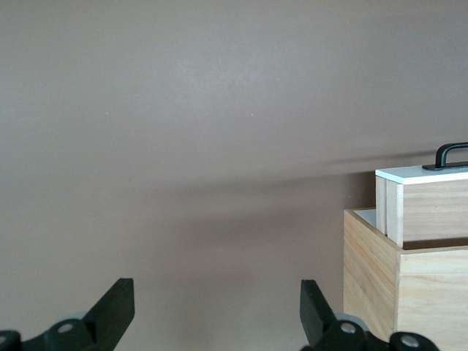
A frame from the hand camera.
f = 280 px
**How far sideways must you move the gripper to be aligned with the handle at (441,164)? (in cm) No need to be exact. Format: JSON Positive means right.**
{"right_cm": 32}

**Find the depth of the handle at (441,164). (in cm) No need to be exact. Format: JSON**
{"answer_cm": 42}

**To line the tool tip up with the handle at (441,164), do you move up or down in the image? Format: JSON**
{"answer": "up"}

